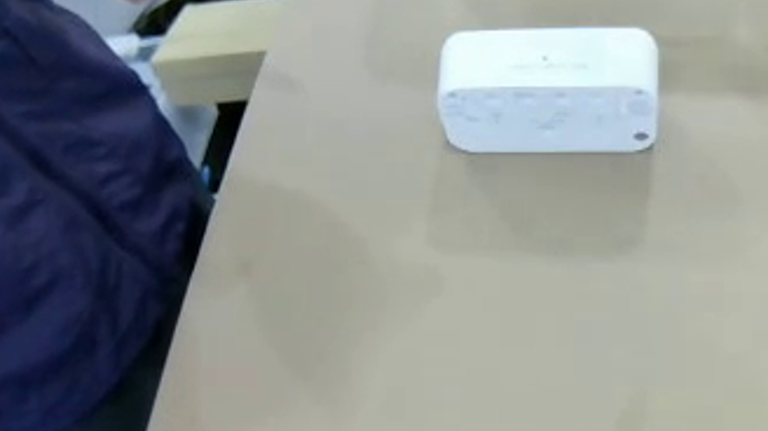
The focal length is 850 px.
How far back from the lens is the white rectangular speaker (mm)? Seen from the camera, the white rectangular speaker lies at a depth of 487 mm.
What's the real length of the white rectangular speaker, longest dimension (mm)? The overall length of the white rectangular speaker works out to 131 mm.
